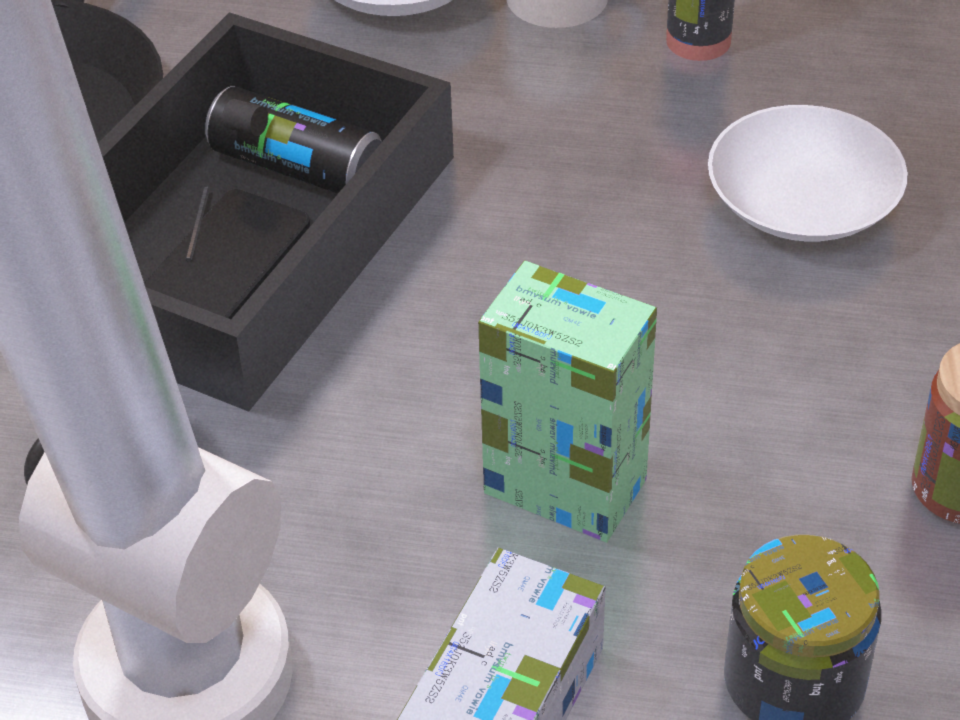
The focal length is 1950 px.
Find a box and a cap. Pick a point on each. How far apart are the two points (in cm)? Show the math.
Box: at (566, 398), depth ≈ 118.6 cm
Cap: at (245, 117), depth ≈ 146.2 cm
Difference across the image ≈ 30.8 cm
Depth difference = 146.2 - 118.6 = 27.6 cm
Total distance = √(difference across the image² + depth difference²) = √(30.8² + 27.6²) = 41.4 cm
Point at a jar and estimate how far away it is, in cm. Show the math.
Pixel: (802, 631)
Opposite edges: (730, 621), (877, 638)
Apparent size = √((877 - 730)² + (638 - 621)²) = 148 px
Real size ≈ 8.4 cm
Depth = focal length · real size / apparent size = 1950 · 8.4 / 148 = 110.7 cm
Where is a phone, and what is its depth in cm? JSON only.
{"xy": [230, 252], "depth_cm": 144.7}
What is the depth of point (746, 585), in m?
1.12
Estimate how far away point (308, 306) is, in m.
1.38
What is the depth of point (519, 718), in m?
1.10
